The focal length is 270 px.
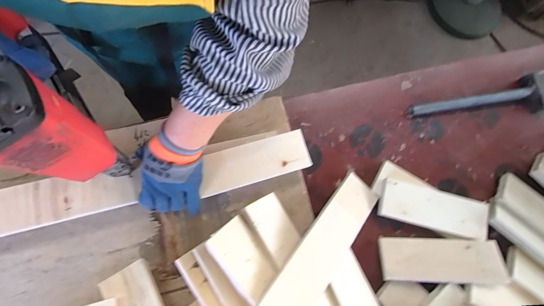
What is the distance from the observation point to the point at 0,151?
224 mm

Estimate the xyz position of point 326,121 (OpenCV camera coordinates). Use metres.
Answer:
(0.112, -0.064, 0.558)

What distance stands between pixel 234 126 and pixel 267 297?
30.1cm

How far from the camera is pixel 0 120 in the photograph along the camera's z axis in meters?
0.210

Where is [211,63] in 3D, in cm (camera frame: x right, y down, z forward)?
(-6.7, -9.9, 30.0)

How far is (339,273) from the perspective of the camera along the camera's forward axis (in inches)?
17.84

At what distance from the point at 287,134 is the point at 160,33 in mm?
265

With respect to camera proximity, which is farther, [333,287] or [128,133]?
[128,133]

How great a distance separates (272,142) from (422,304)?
1.247ft

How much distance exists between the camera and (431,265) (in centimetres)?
46.6

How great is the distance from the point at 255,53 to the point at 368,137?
0.348 m

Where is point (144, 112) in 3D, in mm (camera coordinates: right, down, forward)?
(-444, -140, 942)

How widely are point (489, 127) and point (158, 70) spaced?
696mm

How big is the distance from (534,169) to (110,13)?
0.719 m

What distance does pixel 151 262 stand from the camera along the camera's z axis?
0.468 metres

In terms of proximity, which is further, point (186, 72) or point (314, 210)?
point (314, 210)

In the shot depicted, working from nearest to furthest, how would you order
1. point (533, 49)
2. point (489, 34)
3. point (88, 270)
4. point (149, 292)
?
point (149, 292), point (88, 270), point (533, 49), point (489, 34)

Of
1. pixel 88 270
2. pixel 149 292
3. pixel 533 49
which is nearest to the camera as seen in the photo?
pixel 149 292

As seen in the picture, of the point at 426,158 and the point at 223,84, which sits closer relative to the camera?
the point at 223,84

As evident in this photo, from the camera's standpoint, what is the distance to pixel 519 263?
1.530 feet

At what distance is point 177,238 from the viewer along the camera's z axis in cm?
48.1

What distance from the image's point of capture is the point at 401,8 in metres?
1.457

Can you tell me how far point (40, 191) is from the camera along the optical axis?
1.417ft
